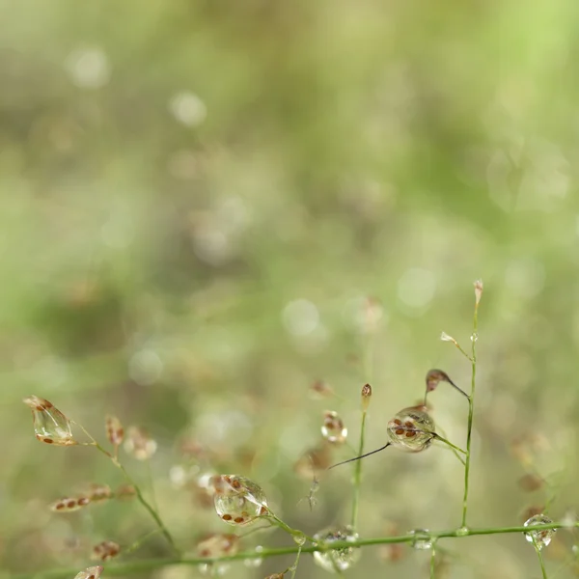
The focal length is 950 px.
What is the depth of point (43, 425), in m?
0.065
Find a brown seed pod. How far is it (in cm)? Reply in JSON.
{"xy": [49, 423], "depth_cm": 6.5}
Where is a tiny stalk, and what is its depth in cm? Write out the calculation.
Pixel: (471, 396)
Endpoints: (463, 525), (479, 280)
Size in pixels = √((479 − 463)² + (525 − 280)²) = 246 px
Real size ≈ 1.6 cm
Depth = focal length × real size ÷ size in pixels = 950 × 1.6 ÷ 246 = 6.2 cm
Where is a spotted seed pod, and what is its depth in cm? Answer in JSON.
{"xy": [238, 500], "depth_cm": 6.4}
